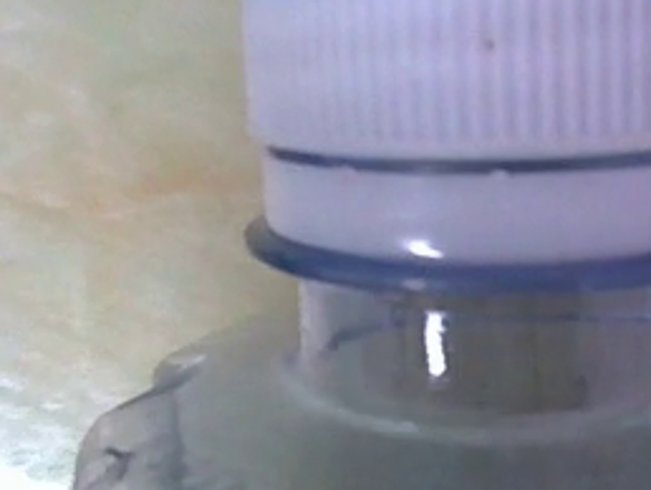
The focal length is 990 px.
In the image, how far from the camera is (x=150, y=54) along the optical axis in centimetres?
10.8

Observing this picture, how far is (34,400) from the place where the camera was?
0.12 metres

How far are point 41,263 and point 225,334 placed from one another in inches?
0.85

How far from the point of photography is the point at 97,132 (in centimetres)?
11.1

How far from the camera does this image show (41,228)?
114 mm

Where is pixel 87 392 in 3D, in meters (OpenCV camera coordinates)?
(-0.026, 0.017, 0.117)

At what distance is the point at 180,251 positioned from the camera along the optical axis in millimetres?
111

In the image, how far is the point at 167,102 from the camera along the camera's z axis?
10.9 centimetres

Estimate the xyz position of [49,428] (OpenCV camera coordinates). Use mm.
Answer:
(-31, 21, 119)

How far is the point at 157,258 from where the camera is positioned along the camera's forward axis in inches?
4.42

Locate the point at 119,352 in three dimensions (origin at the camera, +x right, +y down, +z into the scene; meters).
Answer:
(-0.022, 0.012, 0.115)

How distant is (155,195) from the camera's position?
0.11 meters

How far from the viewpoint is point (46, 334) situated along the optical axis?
11.6cm
